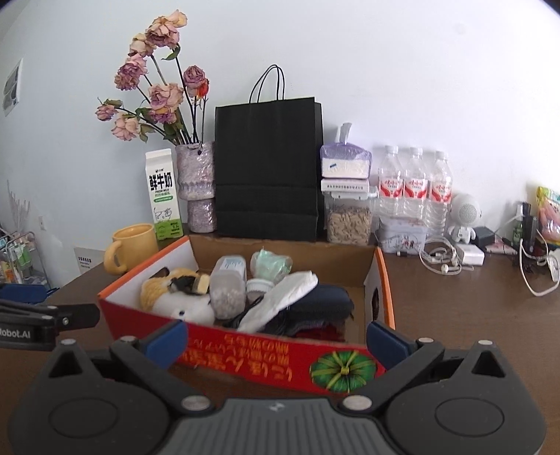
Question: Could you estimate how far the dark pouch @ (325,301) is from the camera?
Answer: That's 0.259 metres.

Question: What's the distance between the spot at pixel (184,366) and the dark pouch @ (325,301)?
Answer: I get 0.170 metres.

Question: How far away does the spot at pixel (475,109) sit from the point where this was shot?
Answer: That's 0.516 metres.

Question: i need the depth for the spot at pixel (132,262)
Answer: About 0.491 metres.

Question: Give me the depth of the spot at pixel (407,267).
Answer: About 0.484 metres from the camera.

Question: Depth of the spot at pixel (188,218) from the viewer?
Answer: 0.728 metres or so.

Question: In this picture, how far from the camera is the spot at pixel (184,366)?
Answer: It's roughly 0.262 metres from the lens.

